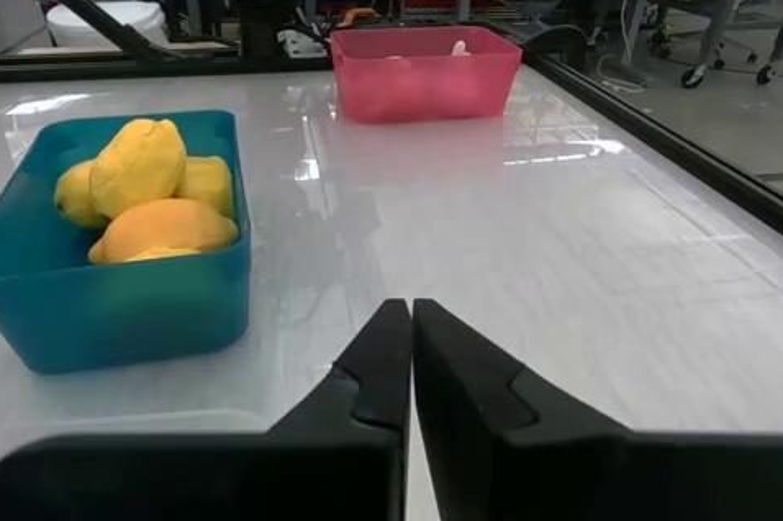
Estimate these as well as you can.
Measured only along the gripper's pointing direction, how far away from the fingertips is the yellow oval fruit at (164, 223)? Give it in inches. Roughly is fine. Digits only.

7

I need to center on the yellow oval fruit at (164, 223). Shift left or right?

left

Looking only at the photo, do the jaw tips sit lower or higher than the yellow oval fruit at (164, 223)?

lower

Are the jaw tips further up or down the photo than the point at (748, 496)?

up

